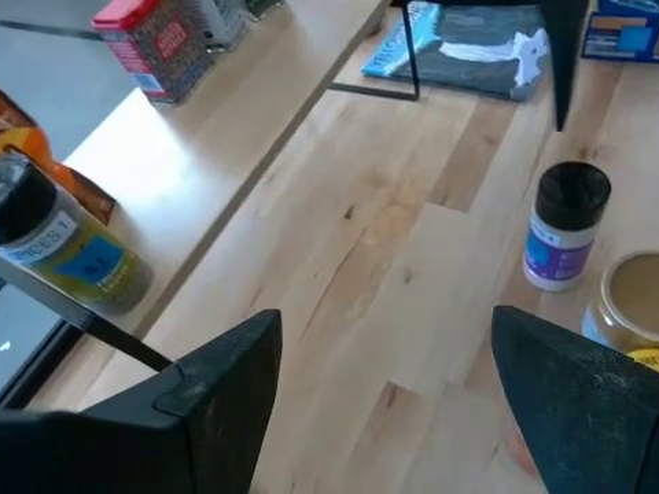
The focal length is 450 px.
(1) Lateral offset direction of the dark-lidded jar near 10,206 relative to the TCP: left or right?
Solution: left
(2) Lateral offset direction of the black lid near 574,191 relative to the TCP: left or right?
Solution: right
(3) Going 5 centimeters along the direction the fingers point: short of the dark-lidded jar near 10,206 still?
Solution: yep
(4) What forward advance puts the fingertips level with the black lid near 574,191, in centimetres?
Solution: 19.6 centimeters
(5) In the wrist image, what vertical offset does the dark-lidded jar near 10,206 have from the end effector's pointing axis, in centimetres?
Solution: 0.5 centimeters up
